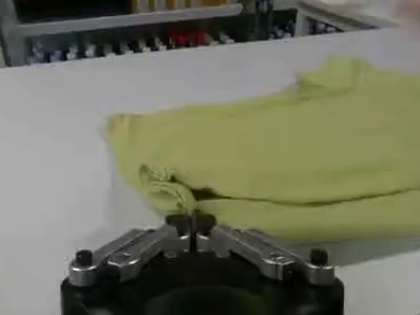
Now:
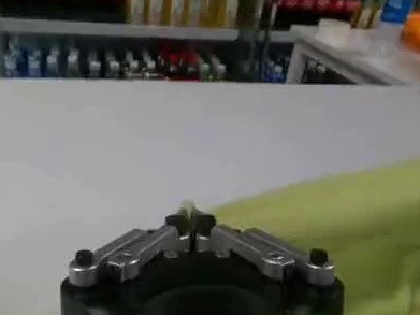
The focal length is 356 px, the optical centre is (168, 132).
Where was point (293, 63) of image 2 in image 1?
[298, 28]
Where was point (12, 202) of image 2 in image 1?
[39, 143]
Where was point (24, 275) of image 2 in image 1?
[49, 182]
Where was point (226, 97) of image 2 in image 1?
[216, 56]
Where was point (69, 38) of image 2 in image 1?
[85, 34]
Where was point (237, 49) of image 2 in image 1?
[244, 23]
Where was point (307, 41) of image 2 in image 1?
[307, 3]
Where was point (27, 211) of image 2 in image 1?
[50, 147]
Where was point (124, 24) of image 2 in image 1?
[133, 14]
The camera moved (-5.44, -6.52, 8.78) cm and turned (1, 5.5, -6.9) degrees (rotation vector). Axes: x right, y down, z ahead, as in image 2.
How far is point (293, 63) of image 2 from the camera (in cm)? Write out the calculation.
Match in image 1: (298, 28)
Lens distortion: small
Without the rotation = (298, 28) rotated by (-1, -5.5, 6.9) degrees = (271, 52)
Disparity in x = 271 - 293 = -22 px
Pixels from centre = 271 - 168 = 103 px
Depth = (focal length · move right - pixels from centre · move ahead) / disparity = (356 · (-5.44) - 103 · 8.78) / (-22) = (-1936.64 - 904.34) / (-22) = -2840.98 / (-22) = 129.1 cm
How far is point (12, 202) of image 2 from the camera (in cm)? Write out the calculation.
Match in image 1: (39, 143)
Lens distortion: small
Without the rotation = (39, 143) rotated by (-1, -5.5, 6.9) degrees = (-2, 131)
Disparity in y = 131 - 202 = -71 px
Pixels from centre = 131 - 132 = -1 px
Depth = (focal length · move down - pixels from centre · move ahead) / disparity = (356 · (-6.52) - (-1) · 8.78) / (-71) = (-2321.12 - (-8.78)) / (-71) = -2312.34 / (-71) = 32.6 cm
